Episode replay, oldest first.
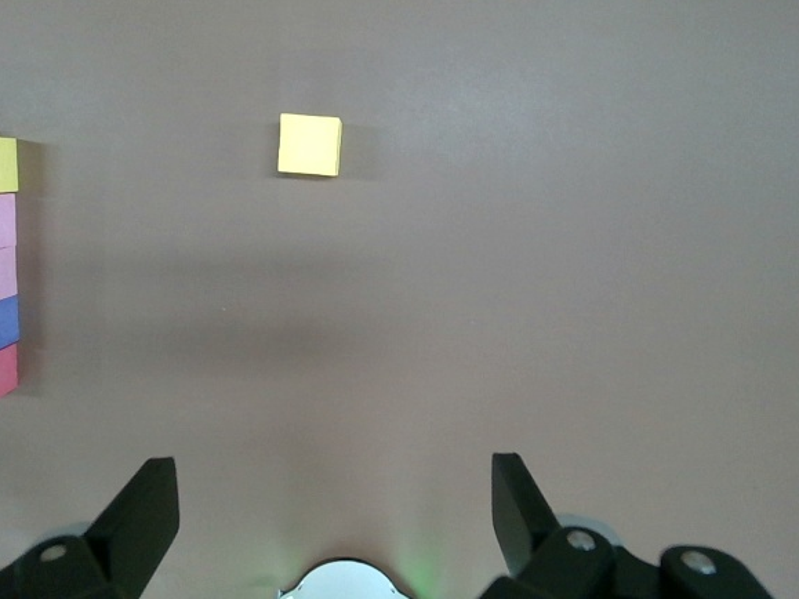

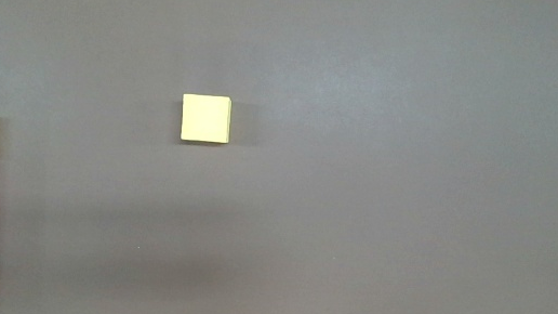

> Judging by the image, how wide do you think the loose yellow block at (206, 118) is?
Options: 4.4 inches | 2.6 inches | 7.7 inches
2.6 inches
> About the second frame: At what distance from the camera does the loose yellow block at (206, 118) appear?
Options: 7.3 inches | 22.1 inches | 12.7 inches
22.1 inches
